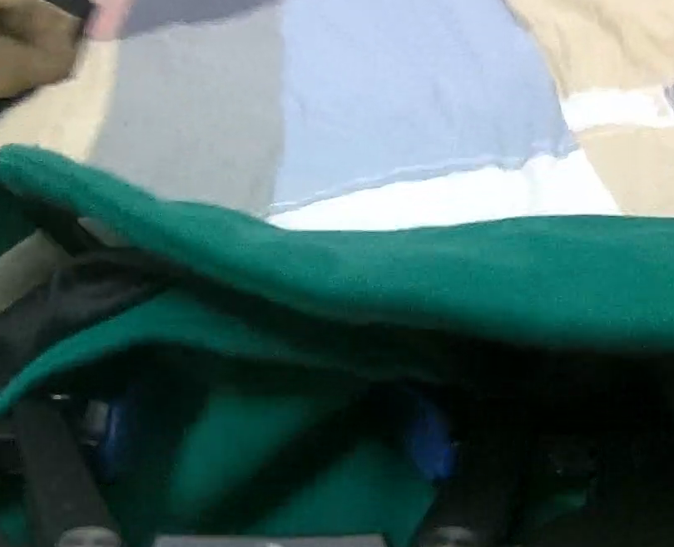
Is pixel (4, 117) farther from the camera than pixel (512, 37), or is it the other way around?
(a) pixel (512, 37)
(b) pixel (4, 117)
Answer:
b
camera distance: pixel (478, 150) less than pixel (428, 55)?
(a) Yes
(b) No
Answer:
a
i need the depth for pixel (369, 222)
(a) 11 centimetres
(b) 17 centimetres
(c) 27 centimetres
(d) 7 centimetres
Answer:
c
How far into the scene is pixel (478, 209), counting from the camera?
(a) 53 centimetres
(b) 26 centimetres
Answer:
b
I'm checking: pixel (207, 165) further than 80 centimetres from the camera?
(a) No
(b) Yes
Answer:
a
